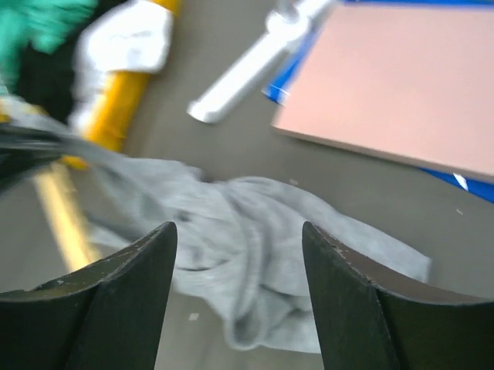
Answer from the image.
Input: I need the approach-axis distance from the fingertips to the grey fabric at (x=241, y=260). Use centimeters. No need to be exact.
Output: 4 centimeters from the fingertips.
